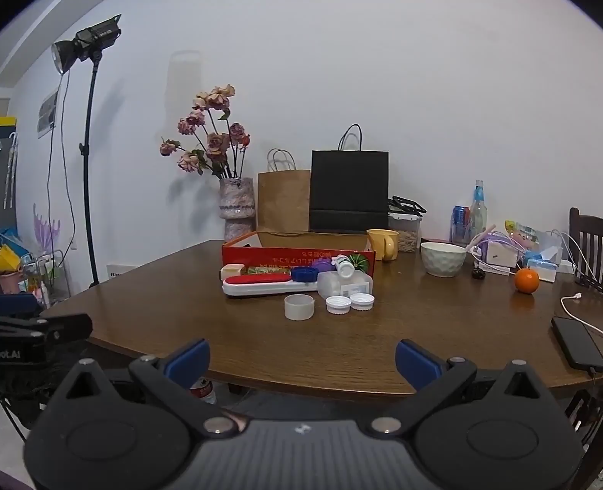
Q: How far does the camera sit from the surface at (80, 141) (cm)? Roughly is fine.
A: 129 centimetres
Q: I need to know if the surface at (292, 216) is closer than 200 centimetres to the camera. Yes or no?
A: yes
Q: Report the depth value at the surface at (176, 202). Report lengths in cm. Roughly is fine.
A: 119 centimetres
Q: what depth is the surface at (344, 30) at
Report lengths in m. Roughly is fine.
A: 0.88 metres
